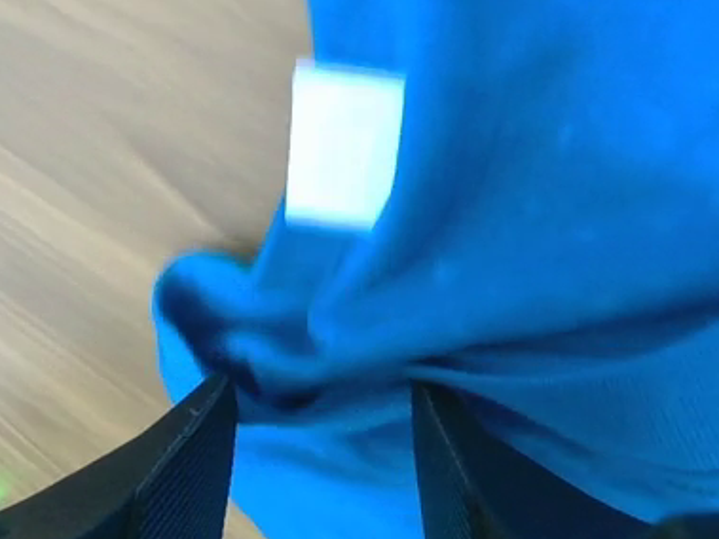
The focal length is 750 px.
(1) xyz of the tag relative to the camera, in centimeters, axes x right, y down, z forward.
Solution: (0.0, -2.9, 12.1)
